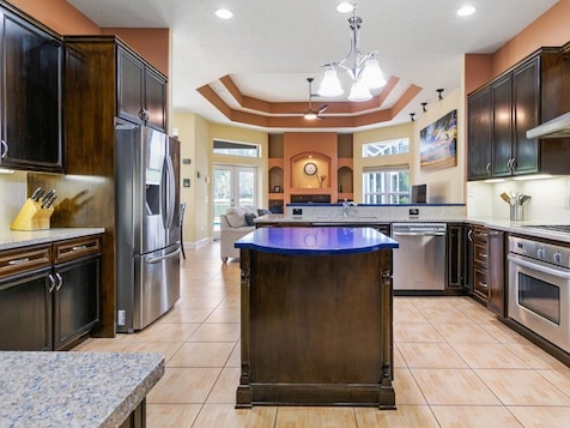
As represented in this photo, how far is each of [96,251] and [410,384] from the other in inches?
101

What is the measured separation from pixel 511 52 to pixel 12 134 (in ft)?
16.4

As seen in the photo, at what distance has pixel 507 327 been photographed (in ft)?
11.1

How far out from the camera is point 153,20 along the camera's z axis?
411cm

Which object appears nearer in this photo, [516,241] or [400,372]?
[400,372]

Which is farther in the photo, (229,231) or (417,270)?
(229,231)

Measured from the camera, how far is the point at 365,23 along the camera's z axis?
4.10 metres

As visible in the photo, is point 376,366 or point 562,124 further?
point 562,124

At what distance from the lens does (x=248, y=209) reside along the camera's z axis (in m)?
7.74

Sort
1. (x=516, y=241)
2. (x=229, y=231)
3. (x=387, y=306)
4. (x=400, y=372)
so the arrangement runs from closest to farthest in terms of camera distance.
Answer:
(x=387, y=306), (x=400, y=372), (x=516, y=241), (x=229, y=231)

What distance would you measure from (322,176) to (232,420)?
8.95 metres

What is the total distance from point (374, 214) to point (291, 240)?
2.78 metres

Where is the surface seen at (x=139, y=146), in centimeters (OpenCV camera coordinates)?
(-121, -56, 329)

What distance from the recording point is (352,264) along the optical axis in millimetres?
2215

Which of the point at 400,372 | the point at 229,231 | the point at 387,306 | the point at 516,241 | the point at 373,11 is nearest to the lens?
the point at 387,306

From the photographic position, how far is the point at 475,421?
6.52 ft

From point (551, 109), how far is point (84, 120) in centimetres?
405

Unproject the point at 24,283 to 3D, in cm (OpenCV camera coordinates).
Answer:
(-161, 43, 247)

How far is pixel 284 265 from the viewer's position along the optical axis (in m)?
2.25

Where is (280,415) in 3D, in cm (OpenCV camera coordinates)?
(-2, 110, 211)

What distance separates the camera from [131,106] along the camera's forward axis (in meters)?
3.44

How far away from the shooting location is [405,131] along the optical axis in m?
9.27

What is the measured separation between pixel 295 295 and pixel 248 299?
27 centimetres
